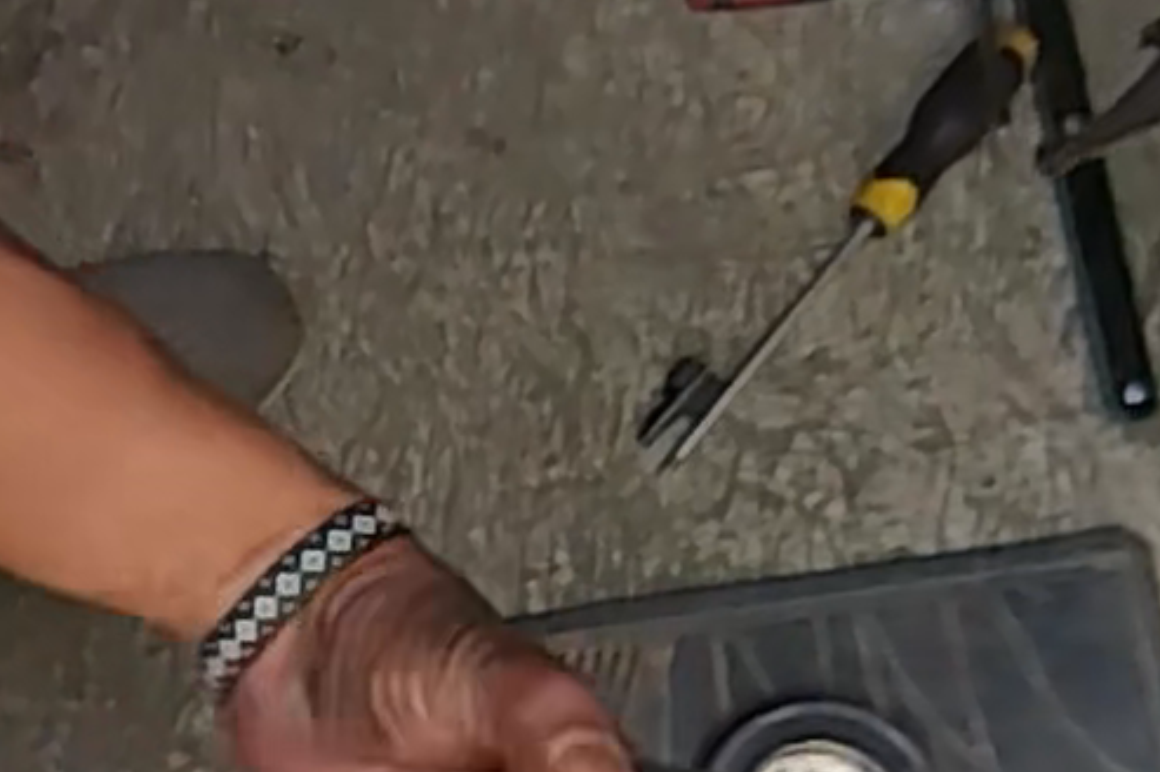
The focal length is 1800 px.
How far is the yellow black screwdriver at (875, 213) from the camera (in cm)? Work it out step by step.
Edges: (1029, 36), (650, 450)
Real span across the view ≈ 24.2 cm
Span in the image = √((1029 − 650)² + (450 − 36)²) = 561 px
Depth = focal length × real span ÷ span in the image = 1800 × 24.2 ÷ 561 = 77.6 cm
